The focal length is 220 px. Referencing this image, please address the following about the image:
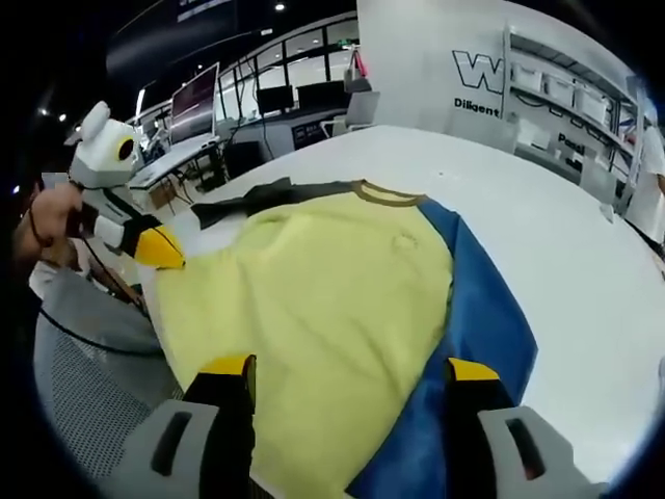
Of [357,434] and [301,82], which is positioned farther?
[301,82]

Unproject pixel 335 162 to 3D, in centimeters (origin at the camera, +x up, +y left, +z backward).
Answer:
(25.6, 2.5, -54.1)

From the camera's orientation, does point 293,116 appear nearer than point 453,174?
No

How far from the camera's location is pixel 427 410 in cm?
12.9

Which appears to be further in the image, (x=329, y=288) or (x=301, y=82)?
(x=301, y=82)

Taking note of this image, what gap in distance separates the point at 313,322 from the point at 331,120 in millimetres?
2421

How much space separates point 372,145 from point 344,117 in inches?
69.86

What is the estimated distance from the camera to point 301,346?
183 millimetres

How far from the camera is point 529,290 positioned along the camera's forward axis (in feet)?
0.66

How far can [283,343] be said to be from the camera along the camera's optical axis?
0.19 metres

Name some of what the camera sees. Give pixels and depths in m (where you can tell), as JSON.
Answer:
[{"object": "blue template", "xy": [494, 322], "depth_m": 0.175}, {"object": "yellow shirt", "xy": [333, 301], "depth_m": 0.218}, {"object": "grey mesh chair", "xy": [83, 355]}, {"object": "black cable", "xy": [74, 335]}]

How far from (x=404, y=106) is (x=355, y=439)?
9.501ft

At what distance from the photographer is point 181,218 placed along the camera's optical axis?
0.41 m

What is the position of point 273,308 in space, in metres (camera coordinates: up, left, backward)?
(-0.051, 0.073, -0.215)

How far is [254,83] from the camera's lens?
3307 mm

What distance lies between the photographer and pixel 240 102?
3708 millimetres

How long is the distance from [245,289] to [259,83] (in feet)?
17.07

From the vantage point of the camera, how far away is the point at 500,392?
0.211 ft
